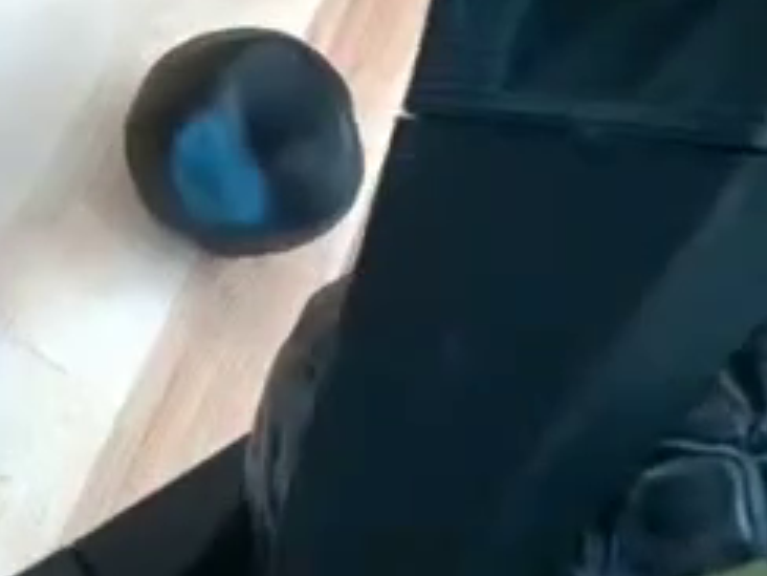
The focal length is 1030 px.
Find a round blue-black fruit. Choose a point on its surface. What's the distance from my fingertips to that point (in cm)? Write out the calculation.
Where the fingertips would meet: at (572, 474), depth ~ 10.9 cm
Round blue-black fruit: at (237, 130), depth ~ 22.7 cm
Ahead = object depth - fingertip depth = 22.7 - 10.9 = 11.8 cm
Right of the fingertips ~ -6.2 cm
Down from the fingertips ~ -5.6 cm
Straight-line distance = sqrt(ahead**2 + right**2 + down**2) = sqrt(11.8**2 + (-6.2)**2 + (-5.6)**2) = 14.5 cm
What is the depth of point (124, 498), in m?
0.231
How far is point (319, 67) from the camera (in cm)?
23.4
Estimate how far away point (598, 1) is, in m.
0.061
